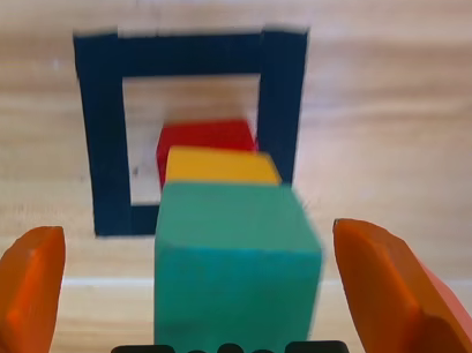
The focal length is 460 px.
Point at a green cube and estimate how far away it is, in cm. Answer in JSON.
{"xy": [238, 250], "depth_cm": 10.5}
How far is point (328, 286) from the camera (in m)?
0.254
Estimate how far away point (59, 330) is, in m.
0.278
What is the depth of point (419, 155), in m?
0.217
